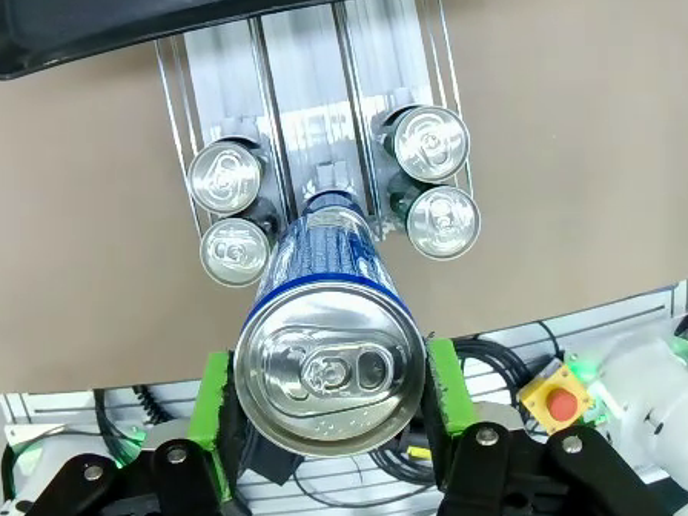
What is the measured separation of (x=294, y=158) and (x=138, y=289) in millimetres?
204

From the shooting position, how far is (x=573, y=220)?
20.86 inches

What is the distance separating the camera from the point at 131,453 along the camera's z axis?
0.717m

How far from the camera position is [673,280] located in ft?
1.816

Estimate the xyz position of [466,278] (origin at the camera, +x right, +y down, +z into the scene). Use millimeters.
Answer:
(120, 21, 540)

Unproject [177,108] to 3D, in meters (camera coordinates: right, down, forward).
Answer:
(-0.153, -0.138, 0.486)

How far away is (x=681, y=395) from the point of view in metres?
0.583

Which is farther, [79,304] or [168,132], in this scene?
[79,304]

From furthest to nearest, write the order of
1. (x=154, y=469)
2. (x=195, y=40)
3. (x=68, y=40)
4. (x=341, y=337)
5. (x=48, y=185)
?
(x=48, y=185) > (x=195, y=40) > (x=68, y=40) > (x=341, y=337) > (x=154, y=469)

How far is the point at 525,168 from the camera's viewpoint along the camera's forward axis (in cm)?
51.5

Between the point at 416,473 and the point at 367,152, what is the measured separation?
0.478 m

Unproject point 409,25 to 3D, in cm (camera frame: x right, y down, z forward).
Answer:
(6.2, -20.9, 47.3)

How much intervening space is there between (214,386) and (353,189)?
387 mm

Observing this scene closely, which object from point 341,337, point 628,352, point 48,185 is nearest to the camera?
point 341,337

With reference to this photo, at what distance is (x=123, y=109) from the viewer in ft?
1.589

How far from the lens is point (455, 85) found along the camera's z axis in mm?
492

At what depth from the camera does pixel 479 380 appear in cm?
73.1

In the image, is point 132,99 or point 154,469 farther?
point 132,99

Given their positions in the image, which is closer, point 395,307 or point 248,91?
point 395,307

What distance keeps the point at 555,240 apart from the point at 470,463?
1.561 ft

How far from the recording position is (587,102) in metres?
0.502

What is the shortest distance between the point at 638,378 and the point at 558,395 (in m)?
0.125

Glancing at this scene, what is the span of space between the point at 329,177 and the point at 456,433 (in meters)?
0.397
